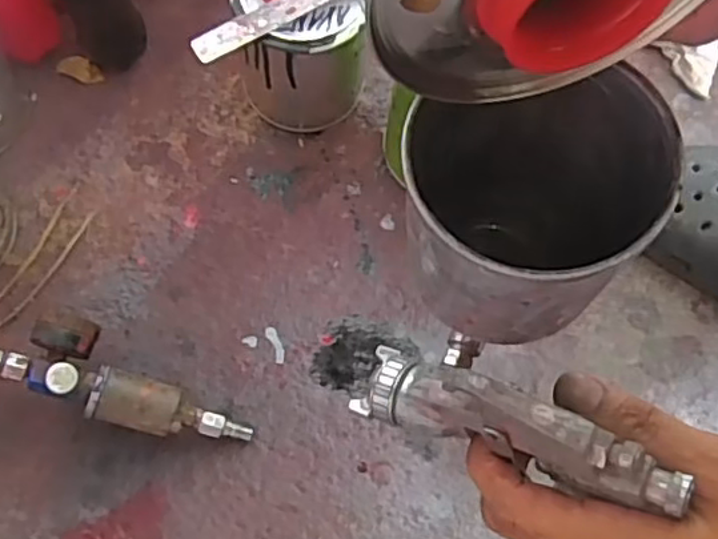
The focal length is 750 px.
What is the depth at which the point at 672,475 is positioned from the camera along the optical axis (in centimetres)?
26.9

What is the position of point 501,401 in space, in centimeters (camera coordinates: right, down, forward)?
(5.0, 4.7, 26.6)

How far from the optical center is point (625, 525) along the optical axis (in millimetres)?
275

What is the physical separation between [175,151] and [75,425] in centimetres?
23.0

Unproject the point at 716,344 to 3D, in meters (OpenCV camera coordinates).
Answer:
(0.271, 0.057, 0.577)

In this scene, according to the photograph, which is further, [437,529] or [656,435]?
[437,529]

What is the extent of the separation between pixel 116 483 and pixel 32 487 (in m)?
0.06

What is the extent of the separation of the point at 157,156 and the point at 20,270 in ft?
0.46

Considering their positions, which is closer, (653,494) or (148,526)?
(653,494)

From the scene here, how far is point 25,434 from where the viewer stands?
0.53 m

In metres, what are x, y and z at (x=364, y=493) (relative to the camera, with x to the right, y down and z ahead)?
(0.003, 0.159, 0.528)

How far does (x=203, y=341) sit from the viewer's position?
0.56 meters

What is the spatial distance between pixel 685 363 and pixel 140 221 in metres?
0.43

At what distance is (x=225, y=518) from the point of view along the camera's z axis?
1.710 feet

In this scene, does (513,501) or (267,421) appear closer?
(513,501)

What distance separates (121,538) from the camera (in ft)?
1.68

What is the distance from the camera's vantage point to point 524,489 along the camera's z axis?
0.29m

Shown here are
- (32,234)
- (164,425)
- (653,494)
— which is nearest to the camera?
(653,494)

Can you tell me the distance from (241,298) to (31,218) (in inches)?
7.17

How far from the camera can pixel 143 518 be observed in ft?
1.70

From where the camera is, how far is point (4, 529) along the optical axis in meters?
0.51

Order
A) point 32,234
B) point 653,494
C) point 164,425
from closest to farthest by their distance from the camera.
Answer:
point 653,494 < point 164,425 < point 32,234

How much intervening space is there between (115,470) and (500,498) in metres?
0.34
